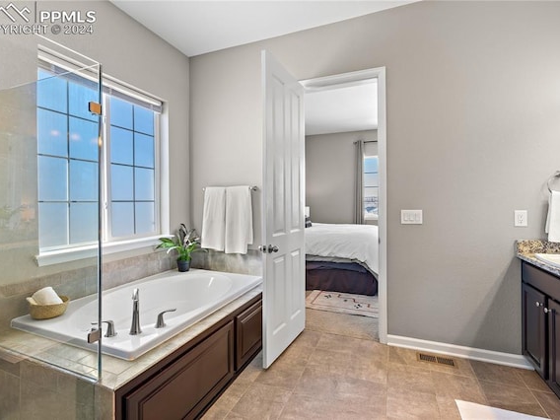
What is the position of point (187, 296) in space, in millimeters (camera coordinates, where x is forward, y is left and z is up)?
(2680, 854, -803)

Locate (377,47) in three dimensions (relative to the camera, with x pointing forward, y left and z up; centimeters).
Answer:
(241, -83, 138)

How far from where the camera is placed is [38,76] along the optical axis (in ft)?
6.18

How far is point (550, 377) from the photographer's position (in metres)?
1.69

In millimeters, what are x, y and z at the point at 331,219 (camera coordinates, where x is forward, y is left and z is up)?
(6725, -1235, -223)

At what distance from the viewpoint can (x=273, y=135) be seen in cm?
212

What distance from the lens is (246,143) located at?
2905mm

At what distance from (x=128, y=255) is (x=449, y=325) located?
272 cm

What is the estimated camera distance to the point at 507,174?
6.78 ft

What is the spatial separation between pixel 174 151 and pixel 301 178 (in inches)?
53.4

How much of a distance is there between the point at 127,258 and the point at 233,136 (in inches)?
59.8

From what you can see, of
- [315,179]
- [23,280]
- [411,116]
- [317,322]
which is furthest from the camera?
[315,179]

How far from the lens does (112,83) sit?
2367 mm

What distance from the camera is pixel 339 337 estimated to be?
8.34 ft

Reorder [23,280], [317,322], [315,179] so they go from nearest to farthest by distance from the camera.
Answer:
[23,280]
[317,322]
[315,179]

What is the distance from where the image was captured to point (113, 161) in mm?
2493

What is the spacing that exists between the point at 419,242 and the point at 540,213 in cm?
83

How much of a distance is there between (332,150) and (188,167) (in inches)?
170

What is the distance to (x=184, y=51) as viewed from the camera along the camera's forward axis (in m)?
3.02

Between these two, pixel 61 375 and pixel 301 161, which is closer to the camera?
pixel 61 375

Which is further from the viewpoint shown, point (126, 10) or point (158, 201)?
point (158, 201)

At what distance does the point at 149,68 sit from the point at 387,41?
2.13 meters
